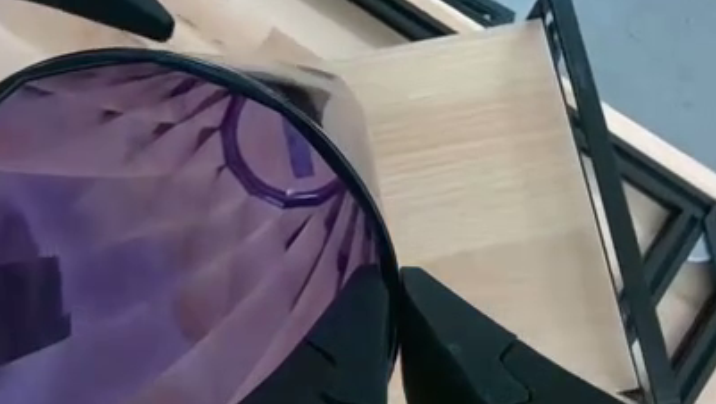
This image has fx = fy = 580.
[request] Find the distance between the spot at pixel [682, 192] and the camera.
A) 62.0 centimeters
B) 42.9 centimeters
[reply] B
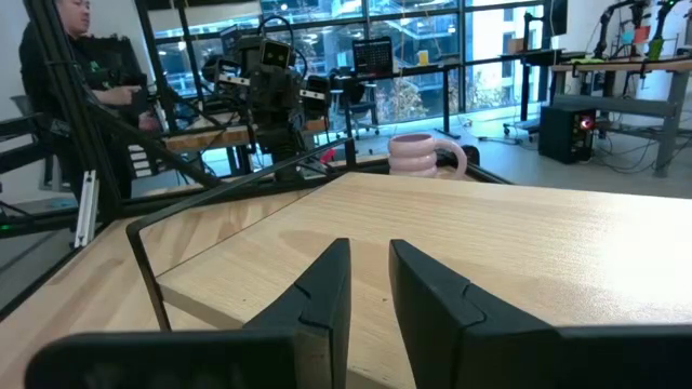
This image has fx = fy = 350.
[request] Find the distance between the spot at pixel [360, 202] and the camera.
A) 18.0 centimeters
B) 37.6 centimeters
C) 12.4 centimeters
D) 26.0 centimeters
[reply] D
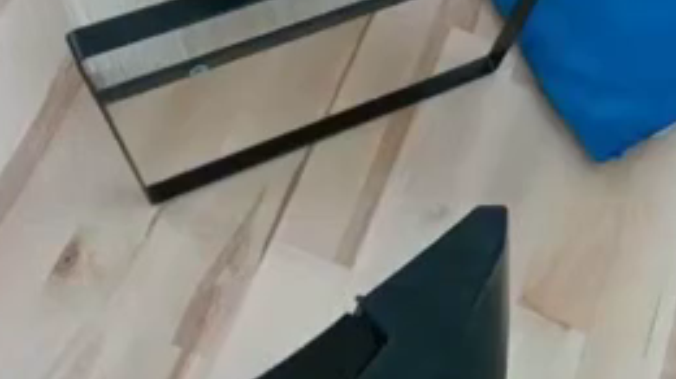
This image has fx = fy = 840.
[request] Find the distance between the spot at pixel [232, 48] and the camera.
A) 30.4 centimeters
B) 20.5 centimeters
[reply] A
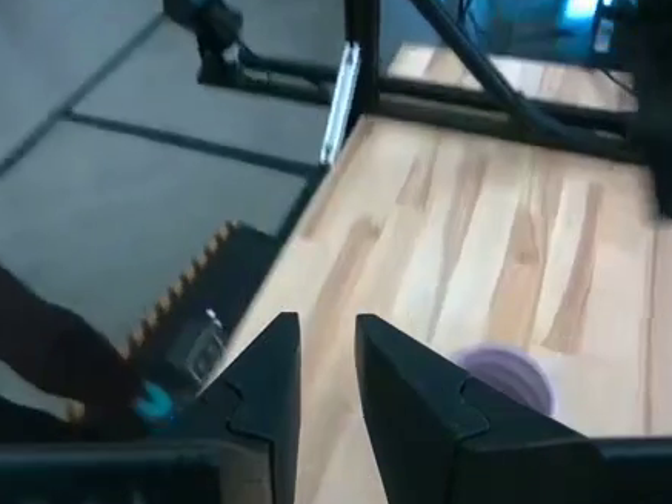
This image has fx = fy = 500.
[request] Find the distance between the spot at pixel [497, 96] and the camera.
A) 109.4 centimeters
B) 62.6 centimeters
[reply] B
